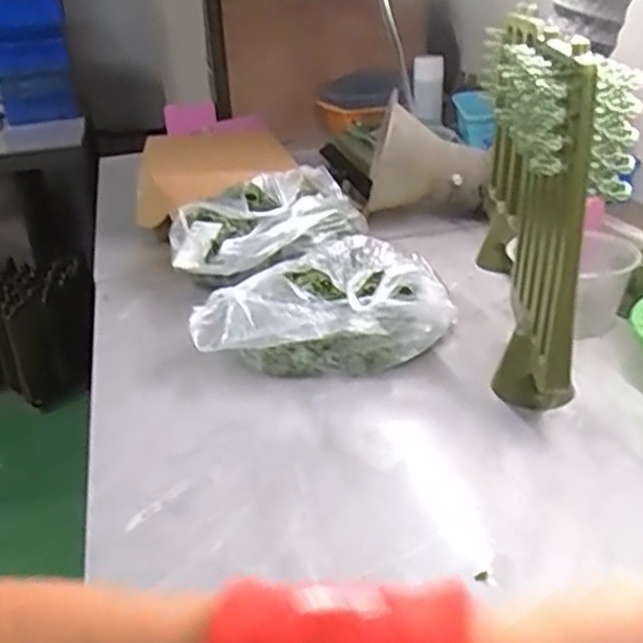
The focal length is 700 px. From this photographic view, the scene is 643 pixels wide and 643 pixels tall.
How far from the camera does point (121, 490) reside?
62.3cm

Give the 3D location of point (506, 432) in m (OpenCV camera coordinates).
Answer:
(0.175, 0.106, 0.675)

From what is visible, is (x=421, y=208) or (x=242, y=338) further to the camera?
(x=421, y=208)

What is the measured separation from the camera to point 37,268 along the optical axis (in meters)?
2.111

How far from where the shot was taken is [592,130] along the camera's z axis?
511 millimetres

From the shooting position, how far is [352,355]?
749mm

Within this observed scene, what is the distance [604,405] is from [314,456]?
28.2 centimetres

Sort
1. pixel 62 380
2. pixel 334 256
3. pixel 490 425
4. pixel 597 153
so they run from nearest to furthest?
pixel 597 153 → pixel 490 425 → pixel 334 256 → pixel 62 380

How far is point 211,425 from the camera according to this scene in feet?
2.293

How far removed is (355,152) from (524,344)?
3.172 feet

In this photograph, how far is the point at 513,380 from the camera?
69.7 centimetres

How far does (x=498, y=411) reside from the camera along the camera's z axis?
2.297ft

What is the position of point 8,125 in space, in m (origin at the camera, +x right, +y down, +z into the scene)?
(-0.994, -0.623, 2.173)

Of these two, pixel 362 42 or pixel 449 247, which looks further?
pixel 362 42

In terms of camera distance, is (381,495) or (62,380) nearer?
(381,495)

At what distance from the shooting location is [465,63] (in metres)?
1.618

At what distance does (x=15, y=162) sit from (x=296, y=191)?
1225 millimetres

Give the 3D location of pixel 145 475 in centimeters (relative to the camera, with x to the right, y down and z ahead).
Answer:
(-16.1, 14.1, 63.9)

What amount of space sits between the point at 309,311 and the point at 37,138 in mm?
1514

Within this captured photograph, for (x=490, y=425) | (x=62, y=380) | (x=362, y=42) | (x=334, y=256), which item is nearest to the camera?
(x=490, y=425)

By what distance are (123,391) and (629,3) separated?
873 millimetres

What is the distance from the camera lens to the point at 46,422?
2078mm

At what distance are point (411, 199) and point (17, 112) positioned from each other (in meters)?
1.569
